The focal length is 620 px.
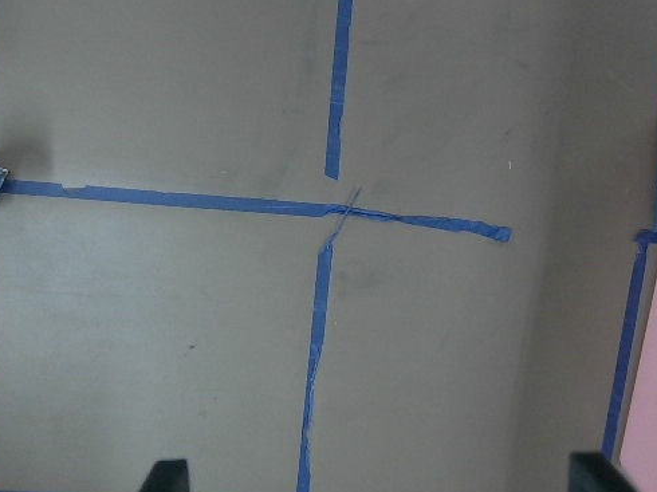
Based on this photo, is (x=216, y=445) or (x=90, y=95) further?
(x=216, y=445)

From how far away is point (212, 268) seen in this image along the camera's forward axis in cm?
45.0

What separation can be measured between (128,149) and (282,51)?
0.127 meters

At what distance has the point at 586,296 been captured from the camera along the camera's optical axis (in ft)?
1.530

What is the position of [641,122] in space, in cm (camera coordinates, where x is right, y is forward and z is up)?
(22.5, 44.7, 8.9)

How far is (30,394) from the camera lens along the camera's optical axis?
1.506 feet

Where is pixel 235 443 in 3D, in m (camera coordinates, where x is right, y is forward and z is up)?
(-0.071, 0.472, -0.150)

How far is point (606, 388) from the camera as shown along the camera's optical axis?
479 mm

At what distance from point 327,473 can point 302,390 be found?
0.071 m

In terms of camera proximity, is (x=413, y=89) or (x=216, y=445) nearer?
(x=413, y=89)

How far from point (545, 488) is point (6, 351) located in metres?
0.423

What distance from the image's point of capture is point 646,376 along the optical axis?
1.513 feet

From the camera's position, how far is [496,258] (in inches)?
18.03

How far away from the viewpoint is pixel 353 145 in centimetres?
44.0

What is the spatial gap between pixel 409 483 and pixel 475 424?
6.9cm

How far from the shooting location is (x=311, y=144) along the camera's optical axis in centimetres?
43.8

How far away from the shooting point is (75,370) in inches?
18.01

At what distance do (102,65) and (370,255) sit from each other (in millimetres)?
228

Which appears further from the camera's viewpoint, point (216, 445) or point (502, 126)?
point (216, 445)

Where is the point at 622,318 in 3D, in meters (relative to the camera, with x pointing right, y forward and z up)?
(0.222, 0.471, -0.055)

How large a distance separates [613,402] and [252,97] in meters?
0.357
